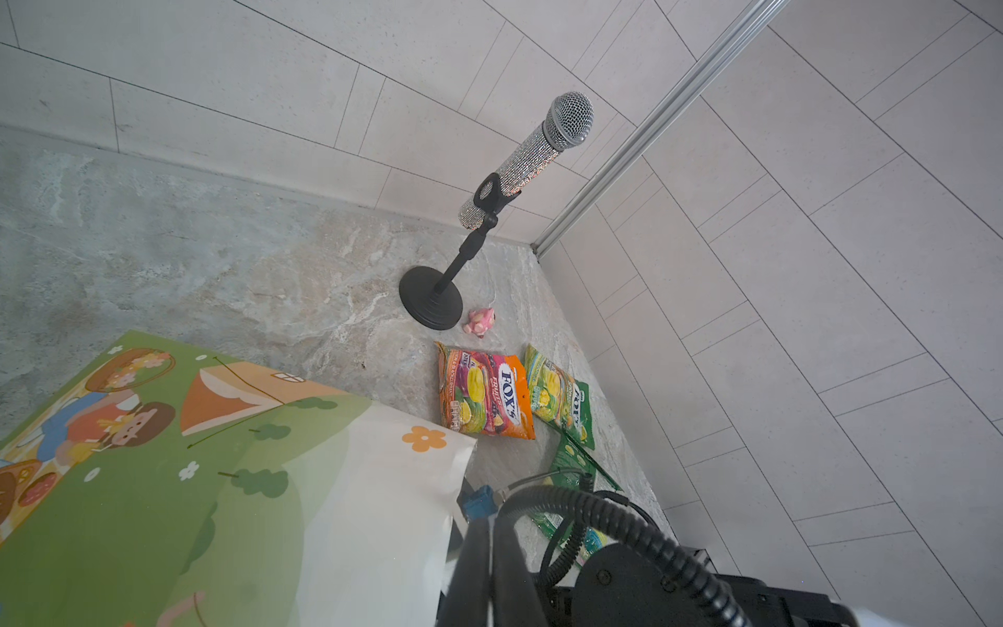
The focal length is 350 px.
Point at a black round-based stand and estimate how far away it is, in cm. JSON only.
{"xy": [430, 294], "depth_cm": 57.6}
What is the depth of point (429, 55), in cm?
47.9
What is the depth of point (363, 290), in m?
0.522
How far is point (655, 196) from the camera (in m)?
0.738
